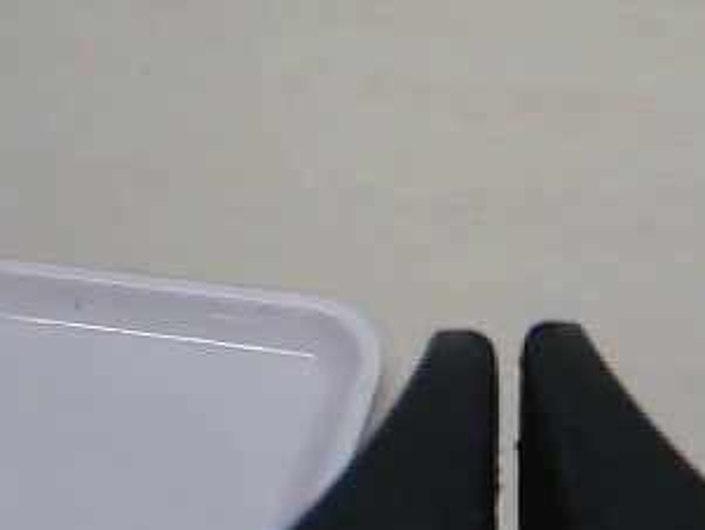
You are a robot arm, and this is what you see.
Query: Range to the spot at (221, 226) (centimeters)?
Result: about 44.8 cm
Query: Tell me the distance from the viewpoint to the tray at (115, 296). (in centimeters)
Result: about 40.9 cm
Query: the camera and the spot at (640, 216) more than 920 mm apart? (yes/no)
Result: no
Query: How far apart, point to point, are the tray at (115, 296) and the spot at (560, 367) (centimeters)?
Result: about 32.0 cm
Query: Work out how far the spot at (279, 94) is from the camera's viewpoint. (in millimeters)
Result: about 518 mm
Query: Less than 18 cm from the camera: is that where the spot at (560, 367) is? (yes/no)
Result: yes
